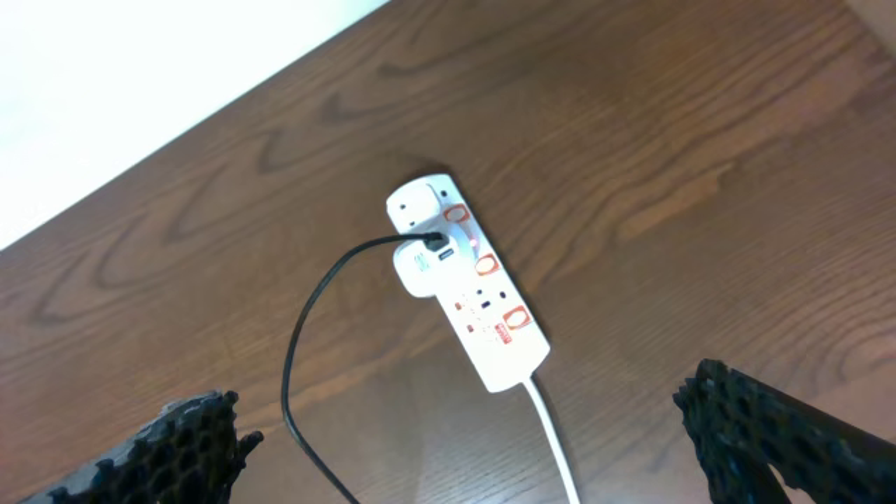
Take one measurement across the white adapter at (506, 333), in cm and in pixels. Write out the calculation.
Physical size ≈ 6.7 cm
Opposite edges: (469, 356), (534, 318)
Size in the image = √((534 − 469)² + (356 − 318)²) = 75 px
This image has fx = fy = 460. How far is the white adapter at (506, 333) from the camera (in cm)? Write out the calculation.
Distance from the camera = focal length × physical size ÷ size in the image = 460 × 6.7 ÷ 75 = 41.1 cm
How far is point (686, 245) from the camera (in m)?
0.41
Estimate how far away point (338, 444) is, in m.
0.43
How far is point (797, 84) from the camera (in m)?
0.41
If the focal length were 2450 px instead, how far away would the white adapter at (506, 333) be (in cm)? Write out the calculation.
Distance from the camera = focal length × physical size ÷ size in the image = 2450 × 6.7 ÷ 75 = 218.9 cm
